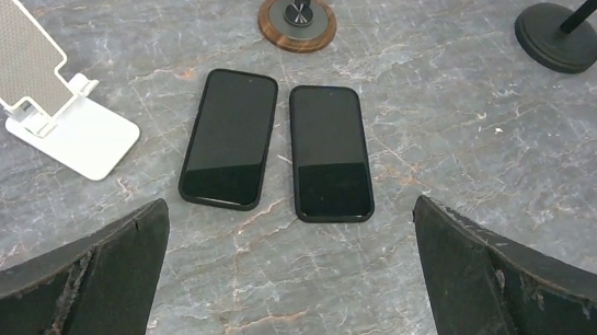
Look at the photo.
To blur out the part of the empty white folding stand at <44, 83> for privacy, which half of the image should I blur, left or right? Left.
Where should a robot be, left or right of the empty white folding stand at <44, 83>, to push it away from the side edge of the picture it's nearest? Left.
